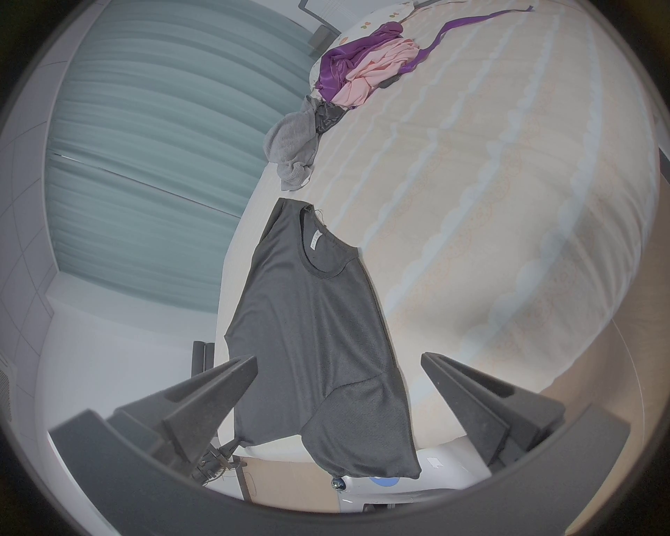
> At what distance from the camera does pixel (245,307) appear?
0.514 m or so.
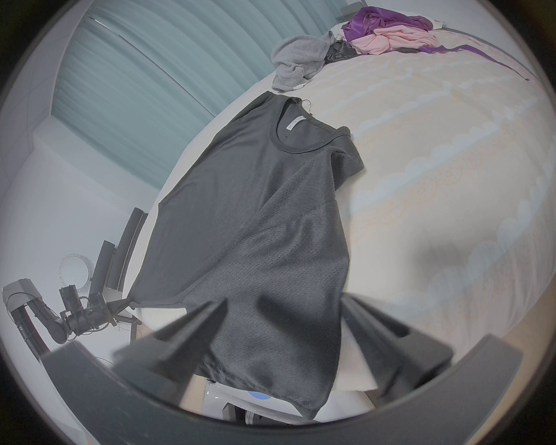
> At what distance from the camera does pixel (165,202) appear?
0.484 m or so.
